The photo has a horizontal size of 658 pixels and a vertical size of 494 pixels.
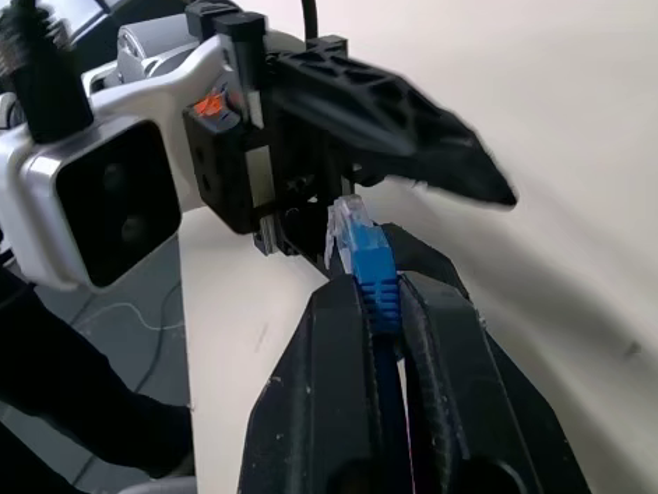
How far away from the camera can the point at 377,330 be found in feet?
0.28

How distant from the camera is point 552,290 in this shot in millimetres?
201

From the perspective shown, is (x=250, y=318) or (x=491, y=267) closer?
(x=491, y=267)

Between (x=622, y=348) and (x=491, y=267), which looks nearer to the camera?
(x=622, y=348)

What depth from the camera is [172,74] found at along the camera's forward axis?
188 mm

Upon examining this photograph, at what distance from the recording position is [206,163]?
18.5 cm

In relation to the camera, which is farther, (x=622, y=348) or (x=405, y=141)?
(x=622, y=348)

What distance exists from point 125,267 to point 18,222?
3.4 centimetres

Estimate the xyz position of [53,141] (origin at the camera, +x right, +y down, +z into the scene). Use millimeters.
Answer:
(-82, -31, 161)

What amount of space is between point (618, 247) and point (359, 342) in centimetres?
16.3

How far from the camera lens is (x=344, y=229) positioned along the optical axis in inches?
4.04

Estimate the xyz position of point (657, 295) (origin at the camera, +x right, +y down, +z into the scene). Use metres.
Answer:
(0.107, 0.016, 0.180)

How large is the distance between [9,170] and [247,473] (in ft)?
0.44

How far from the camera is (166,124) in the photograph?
0.19 meters

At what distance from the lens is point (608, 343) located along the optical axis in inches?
7.02

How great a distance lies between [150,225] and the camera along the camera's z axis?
0.19m

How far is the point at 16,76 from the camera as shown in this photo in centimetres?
15.0

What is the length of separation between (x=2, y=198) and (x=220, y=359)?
0.14 meters

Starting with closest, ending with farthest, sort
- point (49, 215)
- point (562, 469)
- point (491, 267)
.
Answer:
1. point (562, 469)
2. point (49, 215)
3. point (491, 267)

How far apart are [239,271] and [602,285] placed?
0.18 metres

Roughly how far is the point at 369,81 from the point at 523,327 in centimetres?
10.7

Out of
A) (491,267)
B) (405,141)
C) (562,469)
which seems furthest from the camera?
(491,267)

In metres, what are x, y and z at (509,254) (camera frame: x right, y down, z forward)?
(0.072, 0.003, 0.220)
